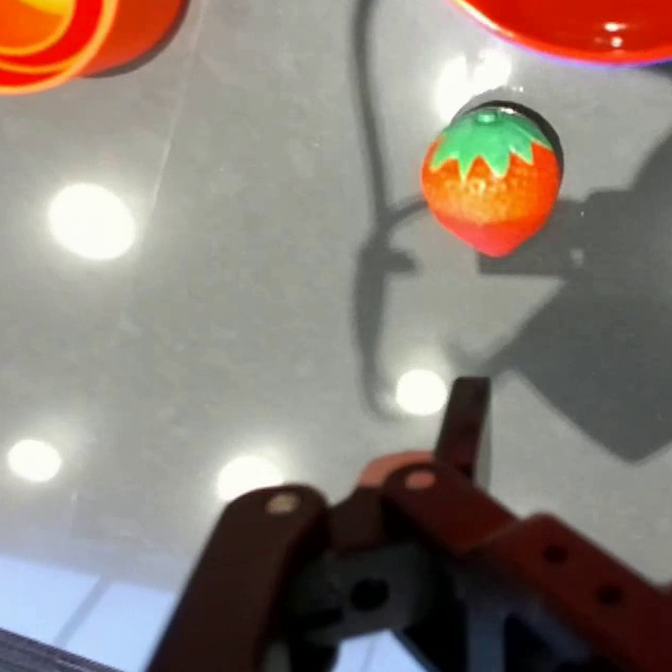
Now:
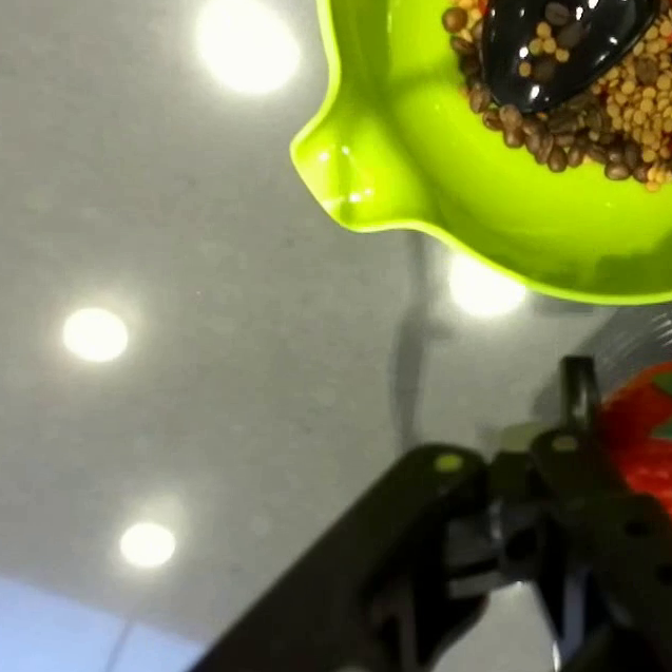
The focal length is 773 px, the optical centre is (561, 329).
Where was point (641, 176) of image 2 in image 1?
out of view
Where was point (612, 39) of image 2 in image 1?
out of view
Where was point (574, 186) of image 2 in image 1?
out of view
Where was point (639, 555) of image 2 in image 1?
on the gripper
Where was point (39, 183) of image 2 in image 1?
out of view
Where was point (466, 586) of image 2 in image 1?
on the gripper
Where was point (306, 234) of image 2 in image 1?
out of view
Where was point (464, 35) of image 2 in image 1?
out of view
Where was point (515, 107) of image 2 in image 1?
out of view
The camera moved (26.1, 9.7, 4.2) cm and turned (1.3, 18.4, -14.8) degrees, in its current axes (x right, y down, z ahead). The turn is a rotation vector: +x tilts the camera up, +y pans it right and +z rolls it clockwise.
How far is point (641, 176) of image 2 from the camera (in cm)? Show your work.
In image 1: out of view, so can't triangulate
Depth ≈ 30.5 cm
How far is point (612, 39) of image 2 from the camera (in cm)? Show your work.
In image 1: out of view, so can't triangulate
Depth ≈ 28.4 cm
